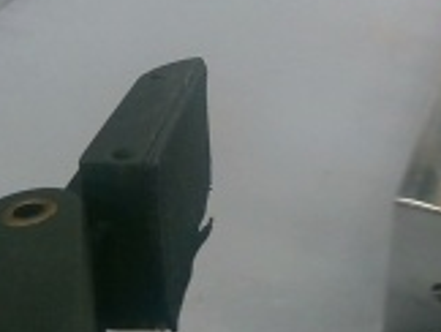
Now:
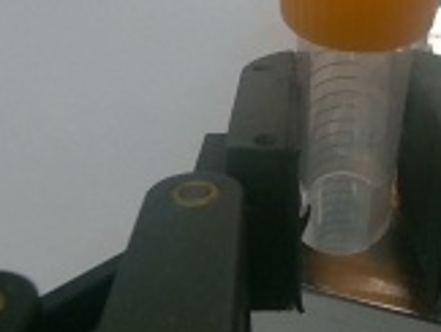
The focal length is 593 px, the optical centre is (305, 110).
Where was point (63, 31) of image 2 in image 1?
[189, 23]
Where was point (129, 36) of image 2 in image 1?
[246, 30]
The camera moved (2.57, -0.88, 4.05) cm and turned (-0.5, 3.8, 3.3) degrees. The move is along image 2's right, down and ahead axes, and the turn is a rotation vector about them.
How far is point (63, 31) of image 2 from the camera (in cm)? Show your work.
In image 1: (189, 23)
Lens distortion: small
With the camera's turn undone = (189, 23) rotated by (0.5, -3.8, -3.3) degrees = (142, 24)
Parallax in x = 142 - 63 = 79 px
Pixels from centre = 142 - 305 = -163 px
Depth = (focal length * move right - pixels from centre * move ahead) / parallax = (593 * 2.57 - (-163) * 4.05) / 79 = (1524.01 - (-660.15)) / 79 = 2184.16 / 79 = 27.6 cm
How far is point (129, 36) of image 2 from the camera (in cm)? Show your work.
In image 1: (246, 30)
Lens distortion: small
With the camera's turn undone = (246, 30) rotated by (0.5, -3.8, -3.3) degrees = (201, 29)
Parallax in x = 201 - 129 = 72 px
Pixels from centre = 201 - 305 = -104 px
Depth = (focal length * move right - pixels from centre * move ahead) / parallax = (593 * 2.57 - (-104) * 4.05) / 72 = (1524.01 - (-421.2)) / 72 = 1945.21 / 72 = 27.0 cm
